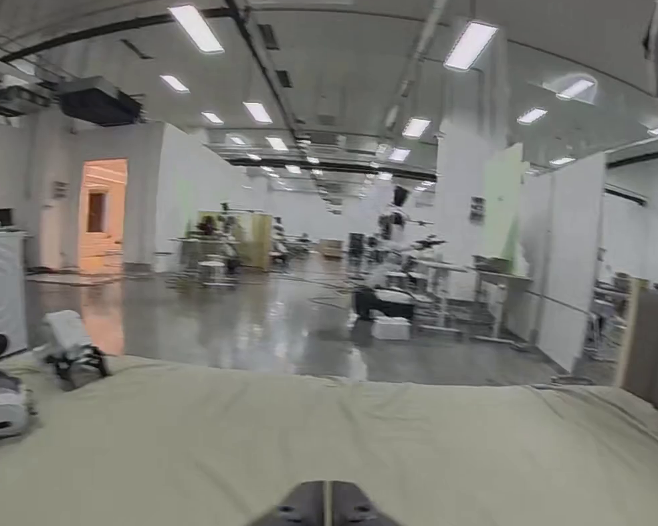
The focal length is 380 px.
The camera sees pixel (541, 419) at a depth of 0.78 meters.
Comparing pixel (233, 309) with pixel (204, 326), the nearer to the camera is pixel (204, 326).
The straight-line distance between pixel (204, 326) and pixel (622, 363) is 3.31 meters.
Depth-wise, of pixel (47, 300) and pixel (212, 484), the nearer is pixel (212, 484).
Comparing how far pixel (468, 226) and pixel (622, 363) are from the camera, the nearer is pixel (622, 363).
The direct distance between pixel (468, 226) and pixel (233, 309) works out to 3.75 meters.
The 3D distance between pixel (212, 484) and pixel (541, 419) comes to 0.77 meters.
